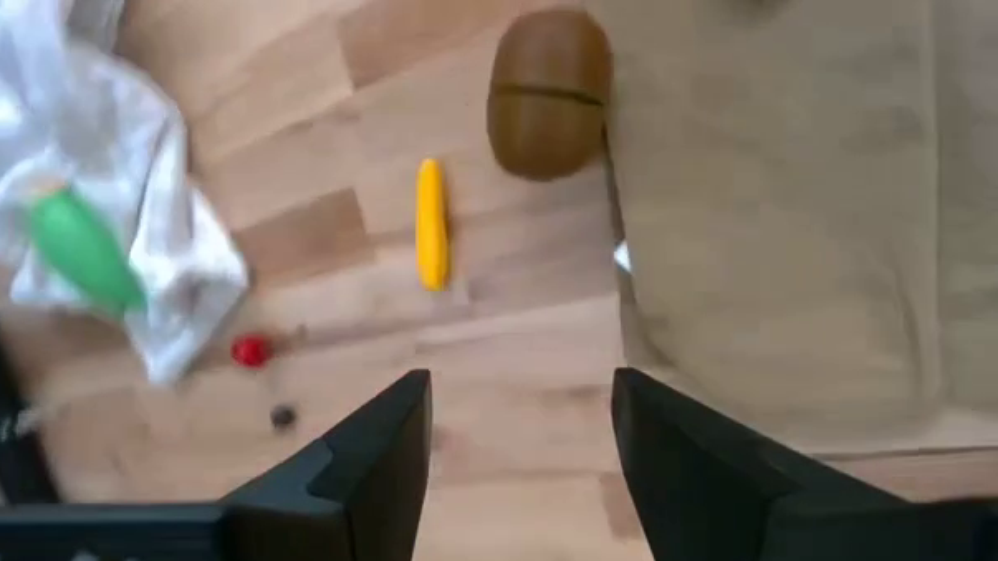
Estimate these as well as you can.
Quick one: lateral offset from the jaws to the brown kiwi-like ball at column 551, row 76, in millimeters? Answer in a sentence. The sideways correction needed to align the end effector with the brown kiwi-like ball at column 551, row 76 is 16 millimetres right.
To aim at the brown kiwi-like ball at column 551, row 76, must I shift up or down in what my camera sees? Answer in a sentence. In the wrist camera frame, the gripper points at the brown kiwi-like ball at column 551, row 76 by going up.
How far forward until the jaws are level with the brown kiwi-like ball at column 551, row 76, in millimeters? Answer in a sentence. The approach-axis offset between the TCP and the brown kiwi-like ball at column 551, row 76 is 117 millimetres.
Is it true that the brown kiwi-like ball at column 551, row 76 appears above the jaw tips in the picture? Yes.
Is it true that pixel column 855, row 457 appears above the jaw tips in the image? No.
